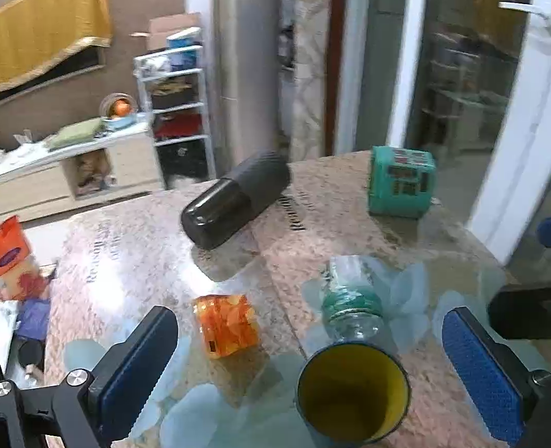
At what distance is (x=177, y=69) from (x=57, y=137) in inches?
34.51

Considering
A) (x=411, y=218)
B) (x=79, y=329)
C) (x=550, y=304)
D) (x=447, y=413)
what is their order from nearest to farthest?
(x=550, y=304) < (x=447, y=413) < (x=79, y=329) < (x=411, y=218)

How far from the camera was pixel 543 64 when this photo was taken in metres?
0.44

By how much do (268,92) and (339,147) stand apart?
1.704 feet

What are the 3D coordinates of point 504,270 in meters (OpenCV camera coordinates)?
(0.340, 0.073, 0.380)

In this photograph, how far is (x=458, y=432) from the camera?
228 mm

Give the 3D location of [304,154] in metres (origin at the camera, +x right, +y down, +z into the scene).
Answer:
(0.153, -0.379, 1.699)

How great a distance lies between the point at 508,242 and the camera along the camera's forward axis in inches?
26.49

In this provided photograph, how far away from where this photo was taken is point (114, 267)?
0.42m

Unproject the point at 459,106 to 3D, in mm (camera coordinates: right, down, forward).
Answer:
(1246, -815, 1799)

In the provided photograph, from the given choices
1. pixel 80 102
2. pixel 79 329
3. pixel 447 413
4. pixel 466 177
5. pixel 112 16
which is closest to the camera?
pixel 447 413

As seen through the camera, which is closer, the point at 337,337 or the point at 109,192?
the point at 337,337

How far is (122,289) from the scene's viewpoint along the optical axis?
39.2cm

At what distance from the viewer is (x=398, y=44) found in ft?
4.58

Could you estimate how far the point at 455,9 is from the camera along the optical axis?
3.448ft

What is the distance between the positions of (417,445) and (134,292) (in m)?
0.38

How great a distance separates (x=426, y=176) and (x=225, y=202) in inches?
11.29

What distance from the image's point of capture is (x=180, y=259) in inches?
17.02

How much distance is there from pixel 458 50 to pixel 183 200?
6.092 feet

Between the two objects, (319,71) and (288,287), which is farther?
(319,71)

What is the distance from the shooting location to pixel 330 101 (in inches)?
62.21

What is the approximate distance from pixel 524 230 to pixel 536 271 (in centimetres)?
69.7

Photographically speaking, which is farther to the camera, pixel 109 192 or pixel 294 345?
pixel 109 192
